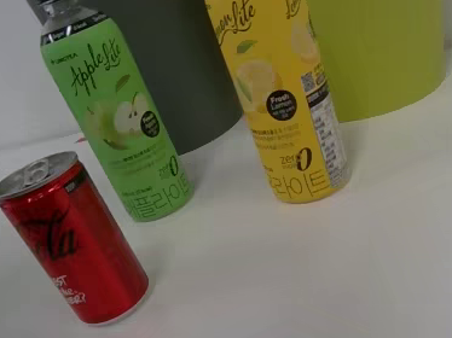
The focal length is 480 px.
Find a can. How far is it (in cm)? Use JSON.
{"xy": [59, 211], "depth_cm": 26.9}
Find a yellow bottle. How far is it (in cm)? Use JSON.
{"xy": [256, 5], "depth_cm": 28.5}
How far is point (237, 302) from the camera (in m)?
0.290
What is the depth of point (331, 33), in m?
0.418
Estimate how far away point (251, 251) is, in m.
0.333
